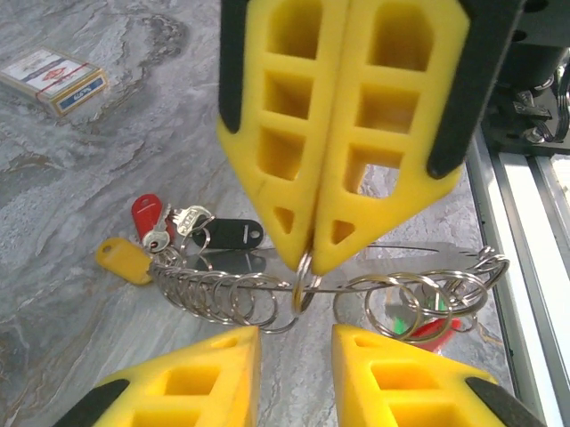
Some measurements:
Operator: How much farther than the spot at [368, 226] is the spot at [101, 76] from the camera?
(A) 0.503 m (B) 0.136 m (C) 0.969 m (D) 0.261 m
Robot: (D) 0.261 m
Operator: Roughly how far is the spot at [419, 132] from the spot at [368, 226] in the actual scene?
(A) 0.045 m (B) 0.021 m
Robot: (B) 0.021 m
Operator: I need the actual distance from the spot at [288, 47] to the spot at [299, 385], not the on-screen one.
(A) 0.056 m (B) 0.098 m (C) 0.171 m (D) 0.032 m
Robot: (C) 0.171 m
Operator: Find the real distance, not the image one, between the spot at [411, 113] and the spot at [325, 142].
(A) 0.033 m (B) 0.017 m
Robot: (B) 0.017 m
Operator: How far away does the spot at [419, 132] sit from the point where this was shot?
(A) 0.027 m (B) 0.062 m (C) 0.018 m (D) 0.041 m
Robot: (B) 0.062 m
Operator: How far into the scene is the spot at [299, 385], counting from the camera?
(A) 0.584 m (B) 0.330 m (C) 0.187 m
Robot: (C) 0.187 m
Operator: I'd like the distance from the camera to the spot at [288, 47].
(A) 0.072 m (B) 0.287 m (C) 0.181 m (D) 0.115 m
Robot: (A) 0.072 m
